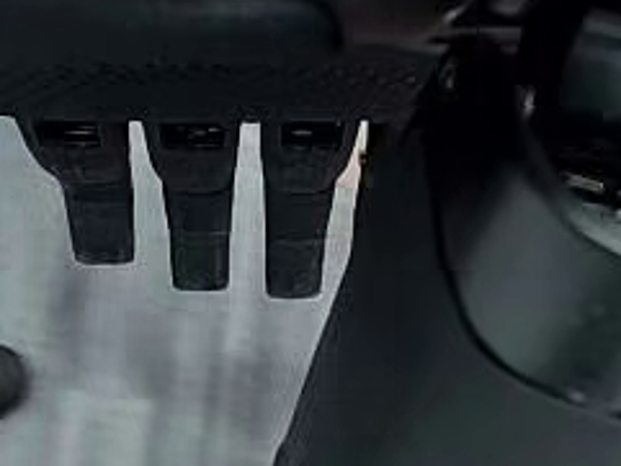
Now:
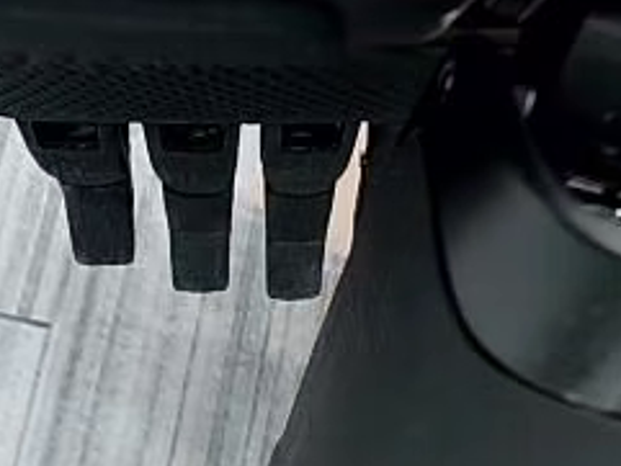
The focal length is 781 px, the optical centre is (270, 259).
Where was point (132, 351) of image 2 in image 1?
out of view
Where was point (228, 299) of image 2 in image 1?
out of view
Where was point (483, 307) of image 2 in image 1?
on the gripper
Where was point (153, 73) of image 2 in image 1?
on the gripper
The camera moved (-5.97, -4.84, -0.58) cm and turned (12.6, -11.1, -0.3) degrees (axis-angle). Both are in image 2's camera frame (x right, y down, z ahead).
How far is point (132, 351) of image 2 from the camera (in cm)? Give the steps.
Match in image 1: out of view, so can't triangulate
Depth ≈ 61.0 cm
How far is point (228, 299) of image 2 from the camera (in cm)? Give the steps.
Match in image 1: out of view, so can't triangulate
Depth ≈ 64.1 cm
